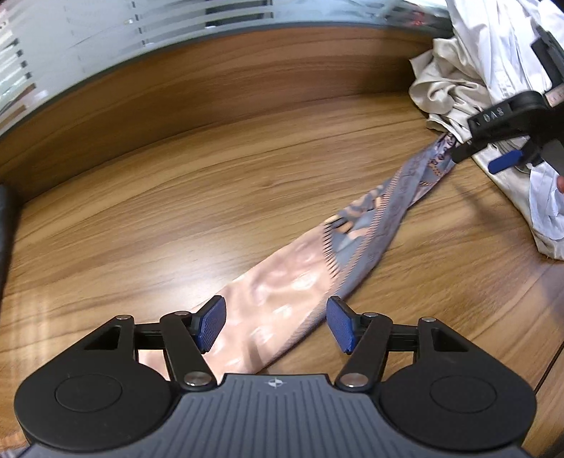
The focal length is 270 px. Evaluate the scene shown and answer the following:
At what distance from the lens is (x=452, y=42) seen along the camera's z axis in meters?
0.28

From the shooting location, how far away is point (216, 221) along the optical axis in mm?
249

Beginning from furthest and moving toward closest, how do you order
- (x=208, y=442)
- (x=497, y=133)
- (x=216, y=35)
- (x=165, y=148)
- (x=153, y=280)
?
(x=165, y=148)
(x=216, y=35)
(x=153, y=280)
(x=497, y=133)
(x=208, y=442)

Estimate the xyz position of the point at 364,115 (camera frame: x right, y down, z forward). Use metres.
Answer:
(0.121, -0.168, 0.360)

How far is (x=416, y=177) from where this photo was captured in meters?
0.26

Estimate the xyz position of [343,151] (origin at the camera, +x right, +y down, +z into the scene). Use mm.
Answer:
(73, -93, 307)

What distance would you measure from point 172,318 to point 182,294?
0.12 meters

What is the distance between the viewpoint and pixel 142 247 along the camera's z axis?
0.23m

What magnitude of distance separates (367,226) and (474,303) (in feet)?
0.41

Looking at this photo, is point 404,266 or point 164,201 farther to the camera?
point 164,201

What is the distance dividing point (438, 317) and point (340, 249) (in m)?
0.10

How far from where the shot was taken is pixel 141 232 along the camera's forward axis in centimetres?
24.5

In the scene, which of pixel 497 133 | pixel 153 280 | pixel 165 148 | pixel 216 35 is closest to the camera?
pixel 497 133

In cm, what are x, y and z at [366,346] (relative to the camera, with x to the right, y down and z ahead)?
(2.6, 3.7, 7.6)

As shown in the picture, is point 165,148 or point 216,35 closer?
point 216,35

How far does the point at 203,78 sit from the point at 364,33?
0.25 metres

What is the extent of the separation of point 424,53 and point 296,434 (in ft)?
1.70

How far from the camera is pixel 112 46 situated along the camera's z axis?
0.714 feet

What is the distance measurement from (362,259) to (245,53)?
29.3 cm

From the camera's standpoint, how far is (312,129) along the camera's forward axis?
33.5 centimetres

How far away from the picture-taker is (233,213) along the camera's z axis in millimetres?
254

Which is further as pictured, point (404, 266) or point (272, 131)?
point (272, 131)

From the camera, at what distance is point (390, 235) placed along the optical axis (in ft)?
0.75
